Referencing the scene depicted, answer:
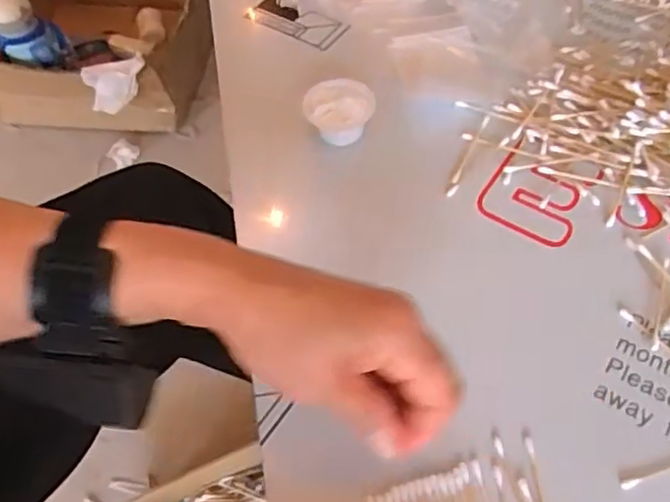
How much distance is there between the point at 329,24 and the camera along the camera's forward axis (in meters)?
0.579

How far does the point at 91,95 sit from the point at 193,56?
0.693 feet

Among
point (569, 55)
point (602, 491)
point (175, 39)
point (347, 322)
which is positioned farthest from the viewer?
point (175, 39)

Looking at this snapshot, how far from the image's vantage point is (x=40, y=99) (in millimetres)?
1103

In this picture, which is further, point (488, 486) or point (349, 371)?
point (488, 486)

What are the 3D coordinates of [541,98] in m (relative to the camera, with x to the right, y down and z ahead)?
(0.163, -0.120, 0.490)

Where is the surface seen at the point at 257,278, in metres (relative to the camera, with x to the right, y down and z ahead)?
(-0.033, 0.012, 0.268)

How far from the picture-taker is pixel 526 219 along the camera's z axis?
0.448 meters

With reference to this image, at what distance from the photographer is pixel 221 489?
2.520 ft

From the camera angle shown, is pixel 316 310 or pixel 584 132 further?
pixel 584 132

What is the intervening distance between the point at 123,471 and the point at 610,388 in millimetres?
659

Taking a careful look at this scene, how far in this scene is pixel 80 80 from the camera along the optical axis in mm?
1071

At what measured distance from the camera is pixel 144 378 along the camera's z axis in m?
0.486

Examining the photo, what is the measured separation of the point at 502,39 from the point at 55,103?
0.857 meters

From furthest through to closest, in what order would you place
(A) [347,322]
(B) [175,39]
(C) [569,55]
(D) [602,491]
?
(B) [175,39] → (C) [569,55] → (D) [602,491] → (A) [347,322]

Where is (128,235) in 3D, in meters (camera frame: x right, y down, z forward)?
(-0.090, -0.007, 0.276)

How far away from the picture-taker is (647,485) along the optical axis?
342mm

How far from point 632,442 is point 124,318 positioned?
0.942 feet

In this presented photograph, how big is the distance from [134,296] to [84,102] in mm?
939

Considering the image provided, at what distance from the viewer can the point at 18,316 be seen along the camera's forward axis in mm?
276

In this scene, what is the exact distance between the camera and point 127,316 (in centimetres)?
28.2

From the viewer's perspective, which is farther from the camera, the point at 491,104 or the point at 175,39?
the point at 175,39

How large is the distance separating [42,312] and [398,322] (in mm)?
155
